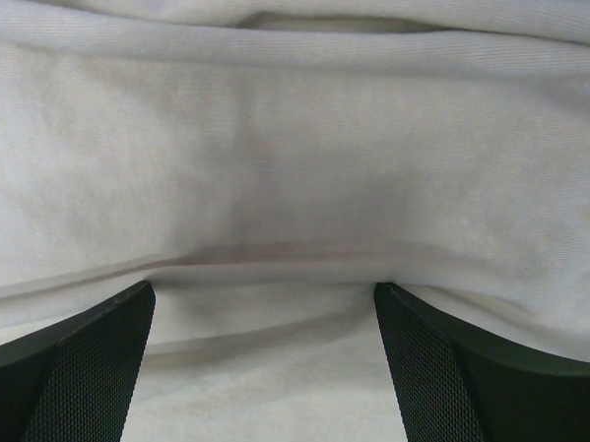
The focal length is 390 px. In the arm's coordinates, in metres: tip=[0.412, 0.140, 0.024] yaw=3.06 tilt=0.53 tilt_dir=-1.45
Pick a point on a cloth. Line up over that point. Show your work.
Cloth: at (260, 166)
Going straight down, the gripper lands at: (265, 279)
Gap right in the picture ≈ -0.001 m
Gap up in the picture ≈ 0.045 m
Picture right, in the arm's axes = (cos(yaw), sin(yaw)) = (cos(3.06), sin(3.06)) = (-0.997, 0.082)
Picture up, in the arm's axes = (-sin(yaw), cos(yaw)) = (-0.082, -0.997)
Move = gap right × picture right + gap up × picture up = -0.001 × (-0.997, 0.082) + 0.045 × (-0.082, -0.997) = (-0.003, -0.045) m
Goal = tip + move = (0.412, 0.140) + (-0.003, -0.045) = (0.409, 0.095) m
Length of the move = √((-0.003)² + (-0.045)²) = 0.045 m
Lined up already (within 0.02 m)? 0.045 ≥ 0.02, so no
